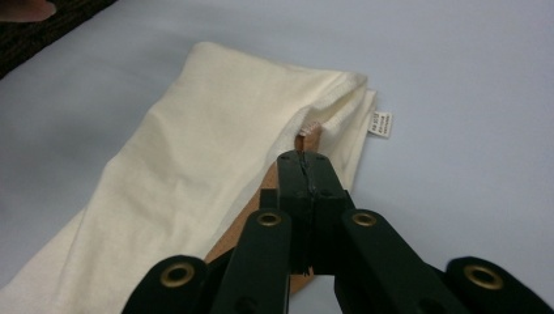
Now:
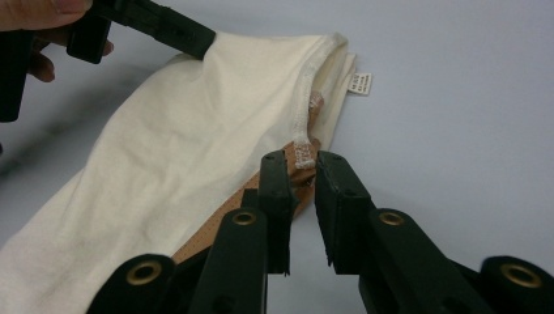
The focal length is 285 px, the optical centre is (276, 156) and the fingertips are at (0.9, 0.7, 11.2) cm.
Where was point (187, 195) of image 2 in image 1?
[197, 249]
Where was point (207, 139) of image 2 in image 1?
[215, 183]
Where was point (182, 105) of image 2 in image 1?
[186, 144]
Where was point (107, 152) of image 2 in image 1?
[107, 200]
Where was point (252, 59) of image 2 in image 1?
[265, 90]
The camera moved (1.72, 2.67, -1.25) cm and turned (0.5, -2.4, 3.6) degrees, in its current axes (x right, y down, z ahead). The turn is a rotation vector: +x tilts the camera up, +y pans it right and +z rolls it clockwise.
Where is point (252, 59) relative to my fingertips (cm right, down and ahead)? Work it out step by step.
Same point in image 1: (265, 90)
Lens distortion: small
With the camera's turn undone = (265, 90) rotated by (-0.5, 2.4, -3.6) degrees = (273, 93)
Parallax in y = 93 - 59 = 34 px
Pixels from centre = 93 - 156 = -63 px
Depth = (focal length × move down - pixels from centre × move ahead) / parallax = (285 × 2.67 - (-63) × (-1.25)) / 34 = (760.95 - 78.75) / 34 = 682.2 / 34 = 20.1 cm
Right of the camera = (x - centre x) × depth / focal length = (252 - 276) × 20.1 / 285 = -1.7 cm
Down from the camera = (y - centre y) × depth / focal length = (59 - 156) × 20.1 / 285 = -6.8 cm
Offset = (right, down, depth) - fingertips = (-1.7, -6.8, 20.1) - (0.9, 0.7, 11.2) = (-2.6, -7.5, 8.9) cm
Between the fingers? no
